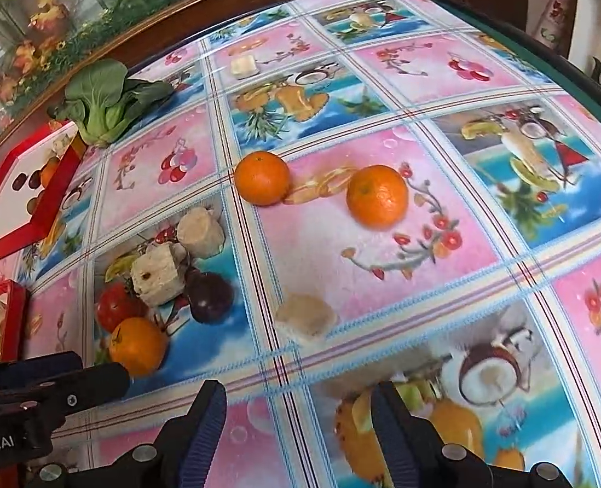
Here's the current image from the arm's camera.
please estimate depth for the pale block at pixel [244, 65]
About 32.8 cm from the camera.
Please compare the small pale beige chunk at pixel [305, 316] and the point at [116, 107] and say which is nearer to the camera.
Should be the small pale beige chunk at pixel [305, 316].
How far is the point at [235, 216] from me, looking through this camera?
It's about 22.7 cm away.
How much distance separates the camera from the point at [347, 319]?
That's 17.0 cm.
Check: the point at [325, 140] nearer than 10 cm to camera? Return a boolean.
false
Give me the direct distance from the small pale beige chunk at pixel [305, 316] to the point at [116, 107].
I get 34.8 cm.
